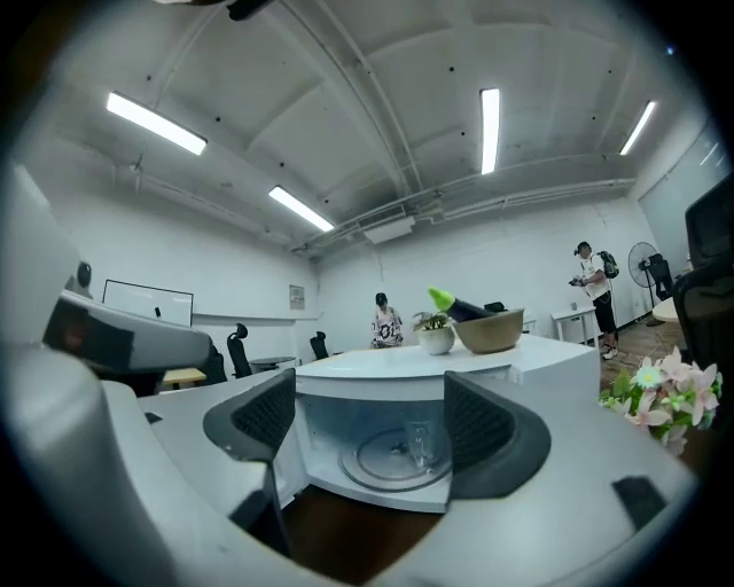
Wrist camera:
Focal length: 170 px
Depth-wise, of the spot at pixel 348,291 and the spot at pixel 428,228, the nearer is the spot at pixel 428,228.
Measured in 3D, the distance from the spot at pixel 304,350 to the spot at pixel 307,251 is two hundred forty-six centimetres.
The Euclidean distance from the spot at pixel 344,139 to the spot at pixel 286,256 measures two hundred seventy-seven centimetres.
